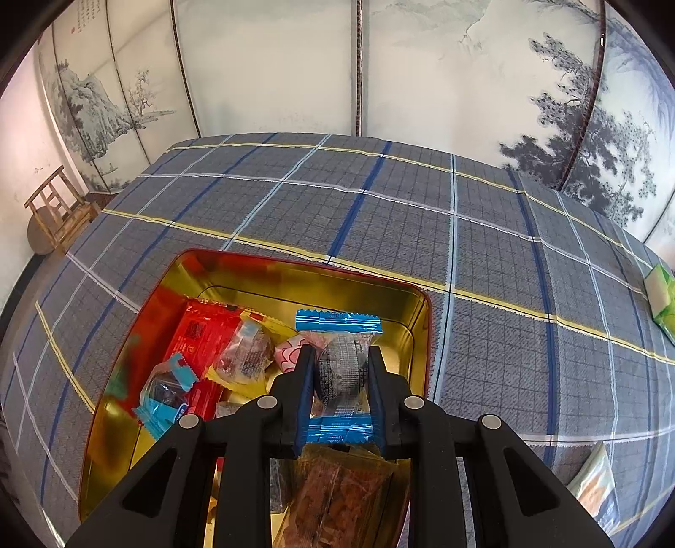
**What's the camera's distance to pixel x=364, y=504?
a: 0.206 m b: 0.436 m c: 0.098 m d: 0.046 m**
c: 0.098 m

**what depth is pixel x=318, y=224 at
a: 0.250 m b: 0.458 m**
a: 0.250 m

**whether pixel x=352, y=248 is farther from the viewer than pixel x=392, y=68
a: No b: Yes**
a: No

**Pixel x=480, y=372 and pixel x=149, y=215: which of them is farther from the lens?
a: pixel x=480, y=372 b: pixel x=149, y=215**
b: pixel x=149, y=215

